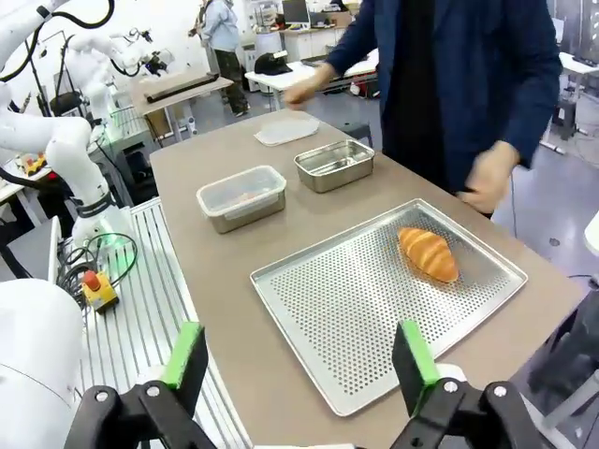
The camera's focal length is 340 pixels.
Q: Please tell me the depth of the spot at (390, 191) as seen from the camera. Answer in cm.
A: 77 cm.
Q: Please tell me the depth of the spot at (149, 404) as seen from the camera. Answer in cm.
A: 8 cm.
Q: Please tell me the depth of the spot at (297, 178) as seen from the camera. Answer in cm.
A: 86 cm.
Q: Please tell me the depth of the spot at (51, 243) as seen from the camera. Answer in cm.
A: 89 cm.
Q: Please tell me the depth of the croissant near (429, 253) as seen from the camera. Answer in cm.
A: 54 cm.
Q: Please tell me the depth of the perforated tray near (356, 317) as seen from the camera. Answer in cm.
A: 51 cm.
